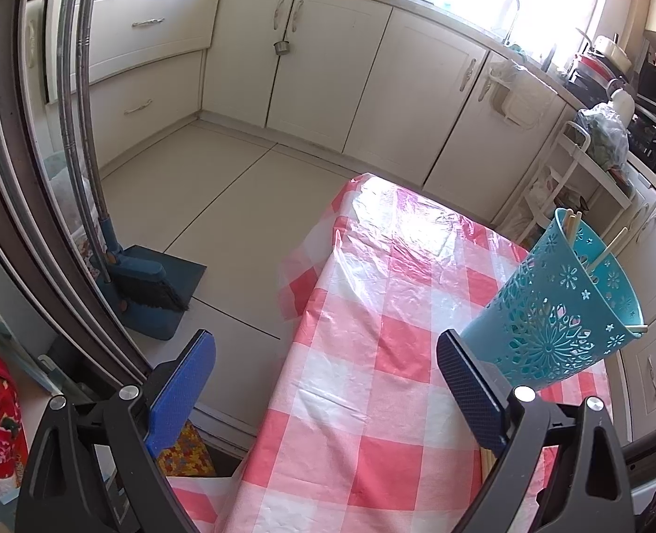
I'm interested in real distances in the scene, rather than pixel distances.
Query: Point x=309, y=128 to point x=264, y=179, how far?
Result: 0.310m
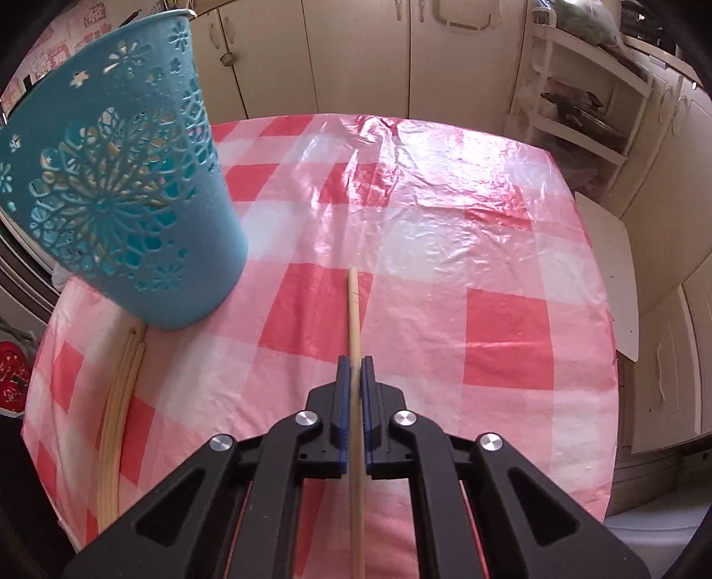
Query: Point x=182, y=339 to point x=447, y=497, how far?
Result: 0.164m
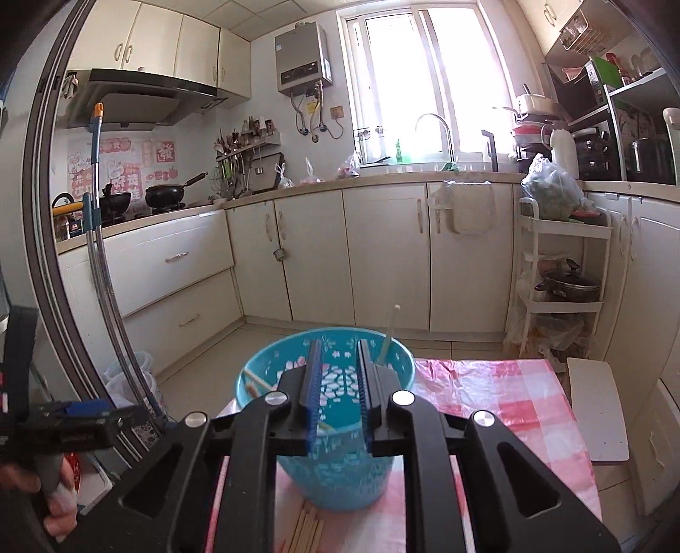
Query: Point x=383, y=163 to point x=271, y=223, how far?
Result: 0.811m
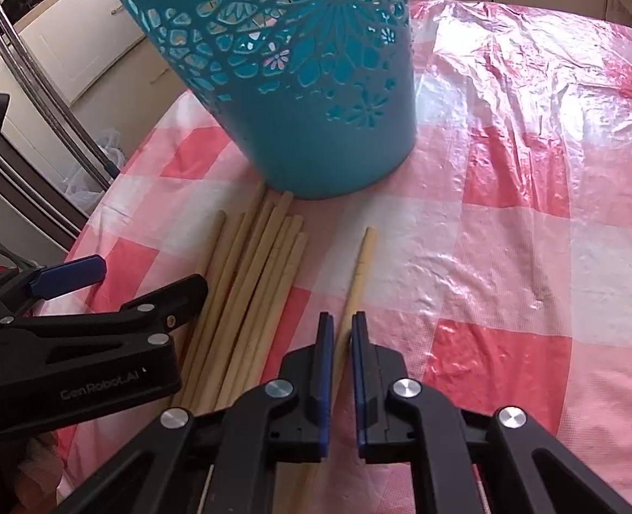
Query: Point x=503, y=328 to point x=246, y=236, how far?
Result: 0.133m
